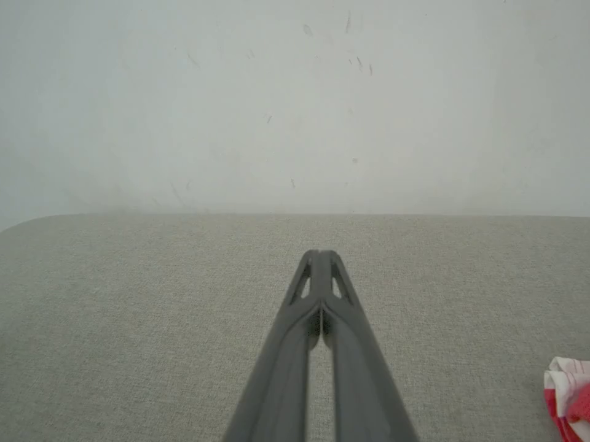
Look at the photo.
**Question:** Calculate the distance from the surface at 439,231 to the surface at 475,169. In metres, please. Just the number.
**Answer:** 0.214

**Question:** From the viewpoint of this shot, is the surface at 400,317 under 0.2 meters away?
**Answer:** no

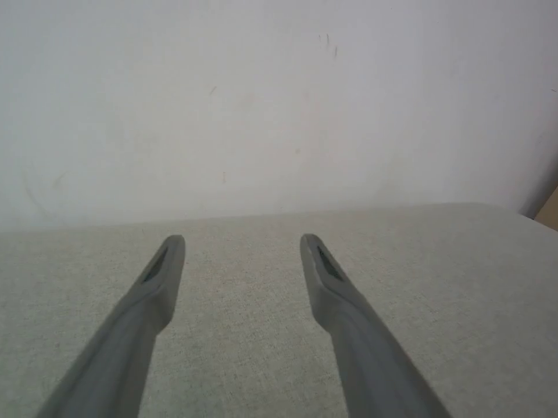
**Question:** Calculate the distance from the surface at 362,105 to the surface at 57,321. In metres, please. Just the number.
**Answer:** 0.500

**Question:** From the viewpoint of this shot, is the surface at 93,310 under 0.08 meters away?
**Answer:** no

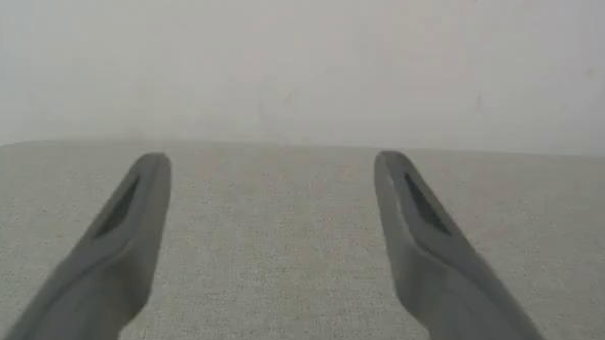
**Question:** Calculate the distance from the surface at 583,334 to the surface at 469,4. In metres, please. Just the number.
**Answer:** 0.378

**Question:** From the viewpoint of this shot, is the surface at 494,130 under 1.4 meters away?
**Answer:** yes

